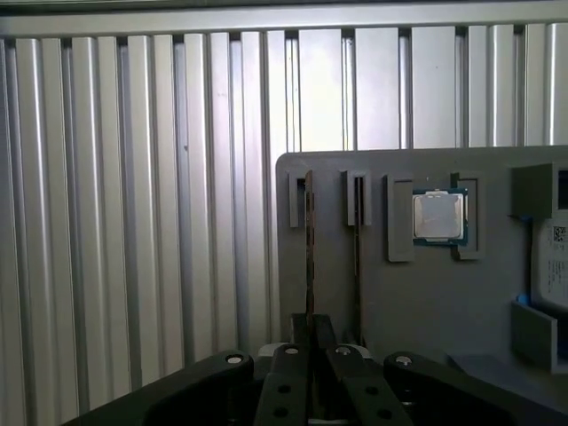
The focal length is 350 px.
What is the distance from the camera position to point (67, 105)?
24.6 cm

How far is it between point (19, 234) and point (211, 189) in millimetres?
144

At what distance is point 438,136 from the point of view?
241 mm

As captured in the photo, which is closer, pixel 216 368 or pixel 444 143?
pixel 216 368

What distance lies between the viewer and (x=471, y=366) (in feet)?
0.741

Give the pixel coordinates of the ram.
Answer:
(310,240)

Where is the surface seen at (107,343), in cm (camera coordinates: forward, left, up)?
(25.2, 12.8, -9.2)

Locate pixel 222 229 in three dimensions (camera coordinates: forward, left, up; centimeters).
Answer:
(24.7, 4.4, -0.9)

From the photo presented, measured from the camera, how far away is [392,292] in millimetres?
242

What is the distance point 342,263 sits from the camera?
0.792 ft

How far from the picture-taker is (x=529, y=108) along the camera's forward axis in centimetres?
24.0

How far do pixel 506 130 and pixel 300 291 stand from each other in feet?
0.594

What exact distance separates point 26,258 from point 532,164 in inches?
14.24

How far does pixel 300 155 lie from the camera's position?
239 millimetres

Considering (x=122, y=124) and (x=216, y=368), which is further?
(x=122, y=124)

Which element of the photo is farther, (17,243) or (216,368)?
(17,243)

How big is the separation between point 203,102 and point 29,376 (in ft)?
0.781

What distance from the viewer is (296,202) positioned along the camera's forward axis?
0.770ft
